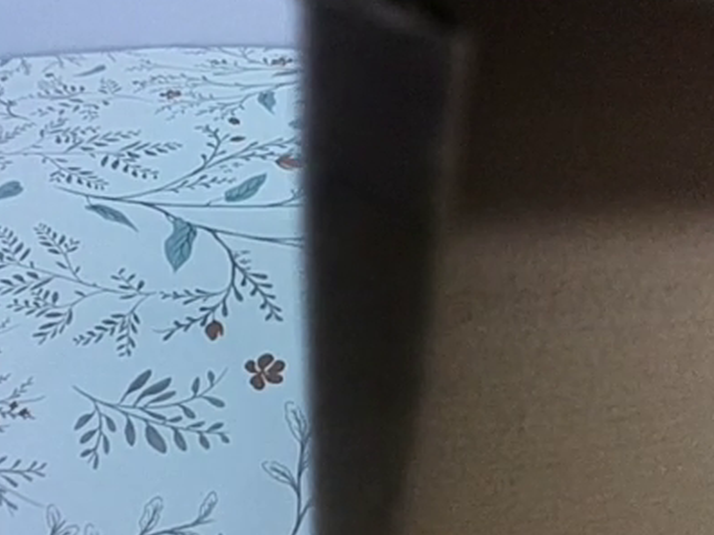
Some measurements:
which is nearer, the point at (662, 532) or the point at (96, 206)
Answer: point at (662, 532)
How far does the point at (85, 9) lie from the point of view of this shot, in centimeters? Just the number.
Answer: 45.5
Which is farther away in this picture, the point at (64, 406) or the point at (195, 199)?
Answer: point at (195, 199)
